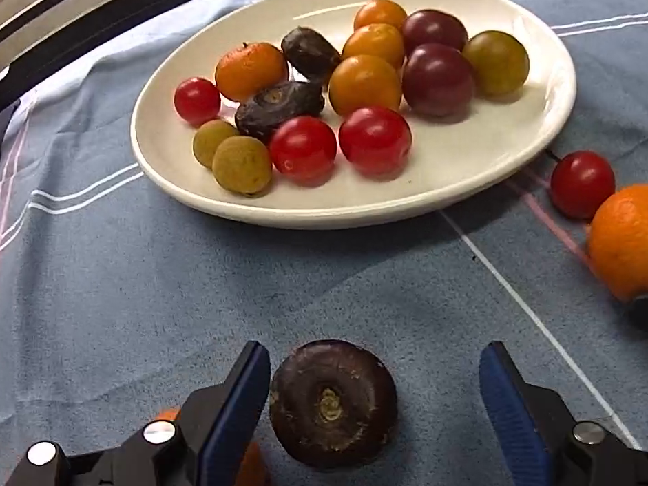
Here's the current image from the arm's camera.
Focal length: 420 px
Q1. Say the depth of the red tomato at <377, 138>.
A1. ~17.6 centimetres.

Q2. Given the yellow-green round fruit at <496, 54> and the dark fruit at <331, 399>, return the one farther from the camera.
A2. The yellow-green round fruit.

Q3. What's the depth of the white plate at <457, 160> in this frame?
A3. ~19.4 centimetres.

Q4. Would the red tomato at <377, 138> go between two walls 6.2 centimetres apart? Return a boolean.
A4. True

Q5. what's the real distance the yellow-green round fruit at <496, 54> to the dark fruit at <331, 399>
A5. ~18.1 centimetres.

